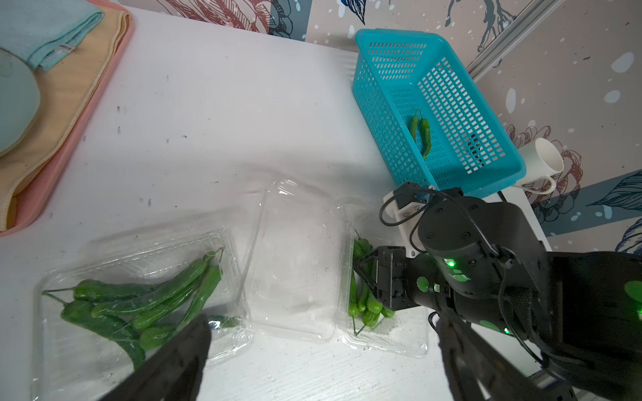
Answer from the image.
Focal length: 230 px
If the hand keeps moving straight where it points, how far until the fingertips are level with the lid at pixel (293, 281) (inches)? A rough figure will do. Approx. 7 inches.
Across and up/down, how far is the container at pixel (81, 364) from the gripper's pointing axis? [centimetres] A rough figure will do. Left: 25 centimetres, down: 16 centimetres.
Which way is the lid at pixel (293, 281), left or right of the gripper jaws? Left.
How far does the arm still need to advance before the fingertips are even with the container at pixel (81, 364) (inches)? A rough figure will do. Approx. 3 inches.
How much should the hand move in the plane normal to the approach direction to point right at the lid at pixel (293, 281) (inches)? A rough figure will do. Left: 2 inches, down: 6 inches.
